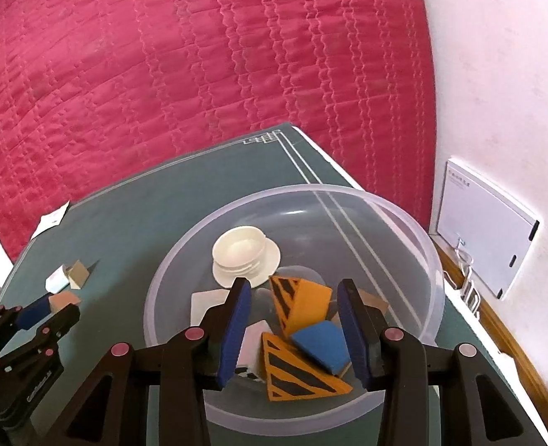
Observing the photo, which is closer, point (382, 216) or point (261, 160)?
point (382, 216)

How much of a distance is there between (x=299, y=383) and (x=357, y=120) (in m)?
0.663

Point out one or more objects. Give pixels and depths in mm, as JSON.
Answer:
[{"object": "blue block", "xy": [322, 345], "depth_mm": 126}, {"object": "white cap", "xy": [246, 254], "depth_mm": 218}]

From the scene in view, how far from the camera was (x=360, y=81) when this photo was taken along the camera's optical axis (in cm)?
57.6

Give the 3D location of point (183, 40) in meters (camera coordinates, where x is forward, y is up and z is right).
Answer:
(0.455, 0.413, -0.217)

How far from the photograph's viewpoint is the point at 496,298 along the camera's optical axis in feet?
1.903

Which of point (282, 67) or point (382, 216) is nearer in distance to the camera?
point (382, 216)

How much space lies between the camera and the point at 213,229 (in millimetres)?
252

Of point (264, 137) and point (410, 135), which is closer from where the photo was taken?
point (264, 137)

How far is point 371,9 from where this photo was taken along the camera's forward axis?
46.3 centimetres

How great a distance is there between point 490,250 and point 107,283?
93.8cm

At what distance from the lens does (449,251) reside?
0.830 metres

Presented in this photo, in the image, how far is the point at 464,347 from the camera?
6.0 centimetres

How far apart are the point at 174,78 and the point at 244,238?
49.1 centimetres

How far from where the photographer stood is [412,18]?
47.7cm

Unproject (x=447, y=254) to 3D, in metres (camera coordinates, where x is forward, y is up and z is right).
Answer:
(0.849, -0.130, 0.685)

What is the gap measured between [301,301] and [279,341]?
1.24 inches

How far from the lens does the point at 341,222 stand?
0.254 metres
